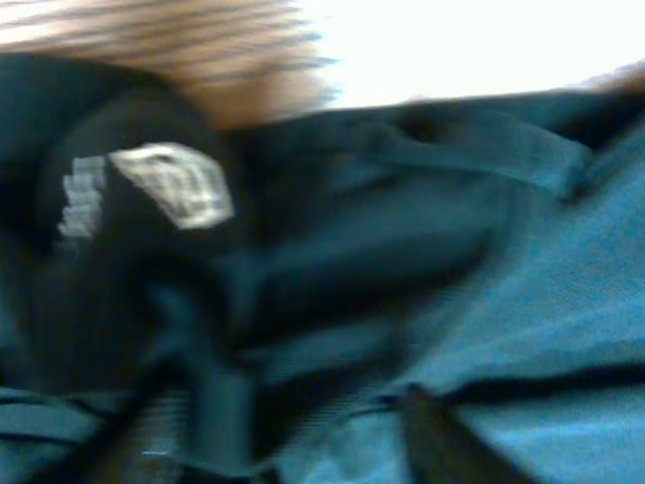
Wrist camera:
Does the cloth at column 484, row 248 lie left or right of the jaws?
right

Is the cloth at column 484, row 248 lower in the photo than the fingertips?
No.

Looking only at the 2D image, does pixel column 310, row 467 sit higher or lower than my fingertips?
Lower.

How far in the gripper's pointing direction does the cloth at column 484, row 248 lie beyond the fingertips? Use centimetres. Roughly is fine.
6 centimetres.

